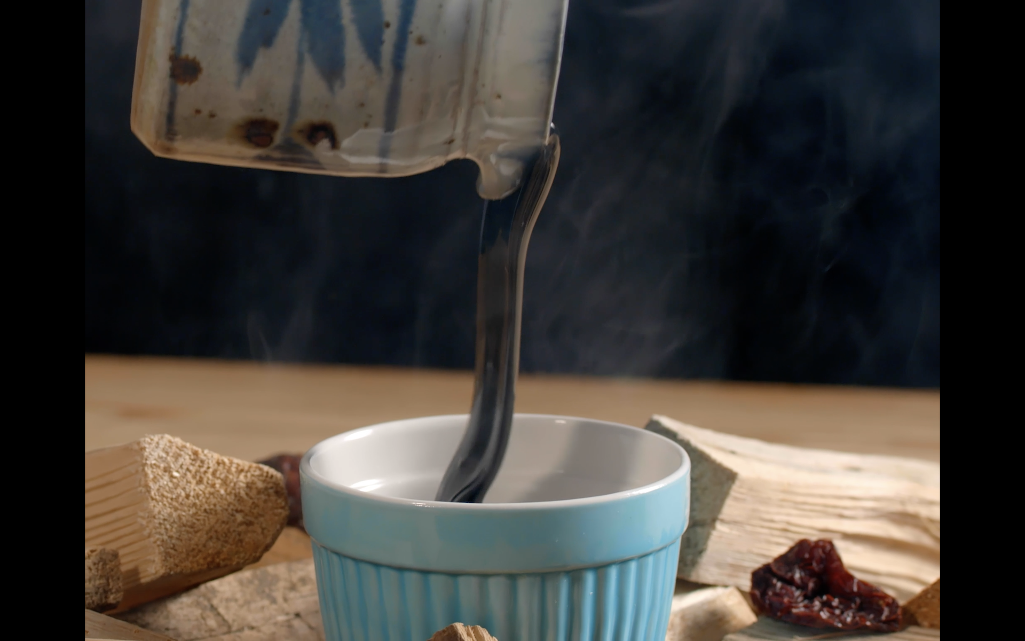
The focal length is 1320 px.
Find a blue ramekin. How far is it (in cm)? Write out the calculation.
Location: (497, 540)
Edges: (309, 534), (681, 534)
Size in the image = 681 - 309 = 372 px
Real size ≈ 8.2 cm
Depth = focal length × real size / size in the image = 1320 × 8.2 / 372 = 29.1 cm
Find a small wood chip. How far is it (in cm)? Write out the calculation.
Location: (102, 578)
Edges: (102, 548), (102, 611)
Size in the image = 611 - 548 = 63 px
Real size ≈ 1.7 cm
Depth = focal length × real size / size in the image = 1320 × 1.7 / 63 = 35.6 cm
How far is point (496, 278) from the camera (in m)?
0.323
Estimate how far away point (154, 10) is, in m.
0.279
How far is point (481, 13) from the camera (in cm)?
28.6
